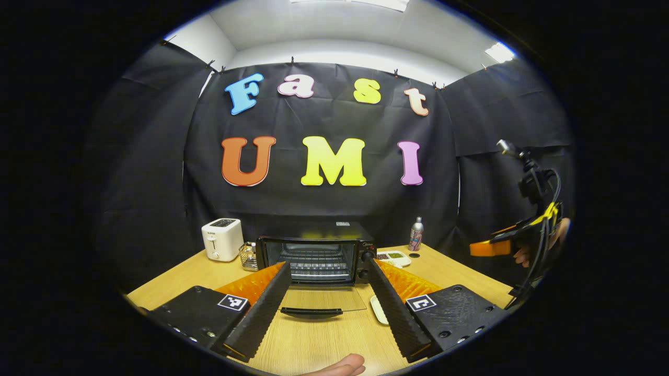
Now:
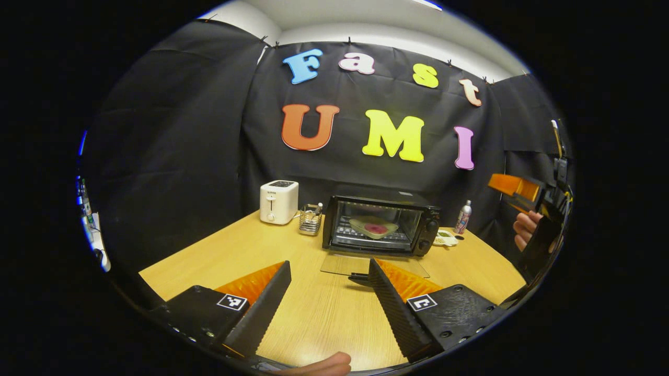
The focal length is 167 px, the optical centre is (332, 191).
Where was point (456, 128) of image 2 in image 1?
[399, 144]
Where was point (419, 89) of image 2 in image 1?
[360, 106]
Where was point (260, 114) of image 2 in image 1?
[201, 149]
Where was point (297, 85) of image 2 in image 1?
[236, 116]
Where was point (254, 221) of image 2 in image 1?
[202, 258]
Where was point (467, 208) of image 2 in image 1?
[418, 225]
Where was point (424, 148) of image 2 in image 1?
[365, 170]
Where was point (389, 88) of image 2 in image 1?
[328, 110]
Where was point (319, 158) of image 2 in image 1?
[259, 193]
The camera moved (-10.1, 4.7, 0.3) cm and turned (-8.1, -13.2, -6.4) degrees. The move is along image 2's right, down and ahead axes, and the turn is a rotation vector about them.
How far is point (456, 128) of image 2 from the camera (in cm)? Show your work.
In image 1: (399, 144)
Lens distortion: too large to triangulate
Estimated depth: about 66.1 cm
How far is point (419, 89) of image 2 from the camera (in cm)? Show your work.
In image 1: (360, 106)
Lens distortion: too large to triangulate
Estimated depth: about 68.2 cm
